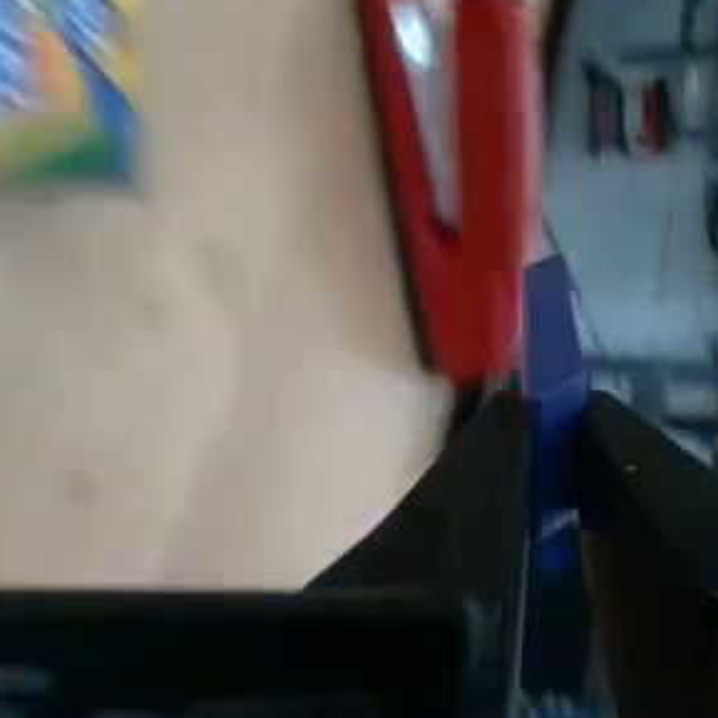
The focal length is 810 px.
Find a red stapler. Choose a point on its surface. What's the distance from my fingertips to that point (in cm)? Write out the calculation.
Where the fingertips would meet: pixel (545, 420), depth ≈ 10.9 cm
Red stapler: pixel (458, 108), depth ≈ 31.5 cm
Ahead = object depth - fingertip depth = 31.5 - 10.9 = 20.6 cm
Right of the fingertips ≈ -1.4 cm
Down from the fingertips ≈ -8.7 cm
Straight-line distance = sqrt(ahead^2 + right^2 + down^2) = sqrt(20.6^2 + (-1.4)^2 + (-8.7)^2) = 22.4 cm
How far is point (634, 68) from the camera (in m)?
3.521
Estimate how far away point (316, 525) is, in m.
0.301
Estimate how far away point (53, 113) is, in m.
0.159
